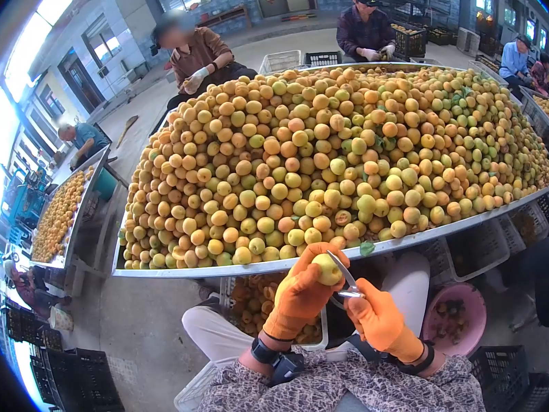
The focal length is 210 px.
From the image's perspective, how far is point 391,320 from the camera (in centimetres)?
20.4

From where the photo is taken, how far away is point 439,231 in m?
0.409

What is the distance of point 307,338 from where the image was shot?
1.967 feet

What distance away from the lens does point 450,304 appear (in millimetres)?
586

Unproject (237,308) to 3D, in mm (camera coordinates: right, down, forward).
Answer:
(-138, 363, 678)

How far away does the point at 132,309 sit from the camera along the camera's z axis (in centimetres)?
93.0

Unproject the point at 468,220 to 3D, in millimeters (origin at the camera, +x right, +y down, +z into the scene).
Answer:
(513, 40, 381)

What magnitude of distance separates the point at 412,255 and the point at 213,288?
0.824 m

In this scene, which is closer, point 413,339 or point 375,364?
point 413,339

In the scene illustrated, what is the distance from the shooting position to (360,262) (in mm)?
749

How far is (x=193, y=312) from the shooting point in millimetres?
494

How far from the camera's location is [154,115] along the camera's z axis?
2.090 meters

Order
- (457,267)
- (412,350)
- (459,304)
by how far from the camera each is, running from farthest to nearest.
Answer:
(457,267), (459,304), (412,350)

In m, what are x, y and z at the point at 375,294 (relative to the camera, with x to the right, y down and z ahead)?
(0.129, 0.116, 0.233)

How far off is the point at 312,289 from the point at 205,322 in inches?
13.85

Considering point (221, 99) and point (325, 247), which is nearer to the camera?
point (325, 247)

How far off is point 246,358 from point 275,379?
6.3 centimetres

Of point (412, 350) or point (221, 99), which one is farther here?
point (221, 99)

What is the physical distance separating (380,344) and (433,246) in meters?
0.641

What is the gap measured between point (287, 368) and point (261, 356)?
0.050 metres

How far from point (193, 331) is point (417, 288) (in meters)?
0.596

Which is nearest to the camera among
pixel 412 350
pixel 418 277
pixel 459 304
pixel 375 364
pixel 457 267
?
pixel 412 350

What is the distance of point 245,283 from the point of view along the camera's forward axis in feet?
2.472
